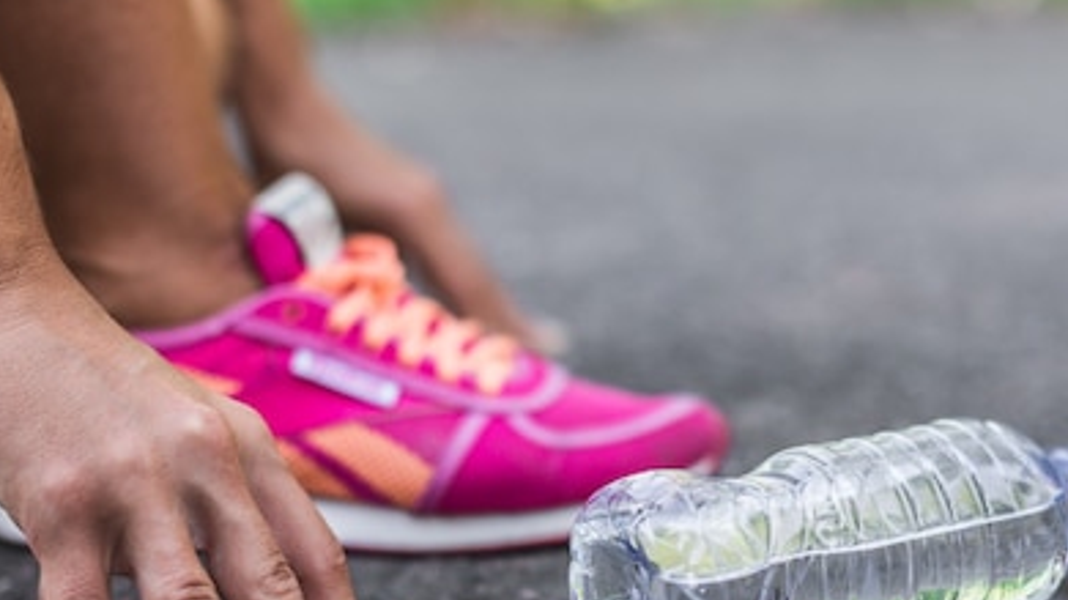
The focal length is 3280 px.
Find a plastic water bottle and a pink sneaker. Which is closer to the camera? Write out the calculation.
Plastic water bottle: at (844, 552), depth ≈ 93.3 cm
Pink sneaker: at (414, 401), depth ≈ 104.8 cm
Compare the depths: 93.3 < 104.8
Answer: plastic water bottle
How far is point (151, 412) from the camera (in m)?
0.874
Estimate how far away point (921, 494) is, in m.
0.957
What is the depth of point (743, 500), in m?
0.930
